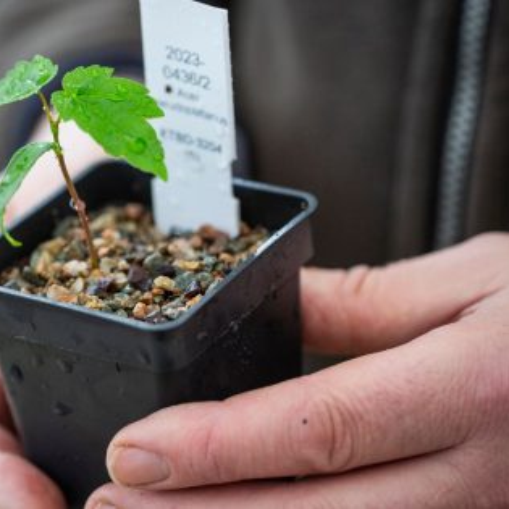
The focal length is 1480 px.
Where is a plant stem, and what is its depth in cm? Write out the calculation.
Pixel: (70, 181)
Edges: (41, 92), (97, 267)
Size in the image = √((97 − 41)² + (267 − 92)²) = 184 px
Physical size ≈ 4.6 cm
Depth = focal length × physical size / size in the image = 1480 × 4.6 / 184 = 37.0 cm
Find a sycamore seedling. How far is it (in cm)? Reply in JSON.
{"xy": [89, 112], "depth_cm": 35.1}
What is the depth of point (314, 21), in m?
0.497
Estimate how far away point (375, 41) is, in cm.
49.0
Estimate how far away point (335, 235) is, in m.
0.534
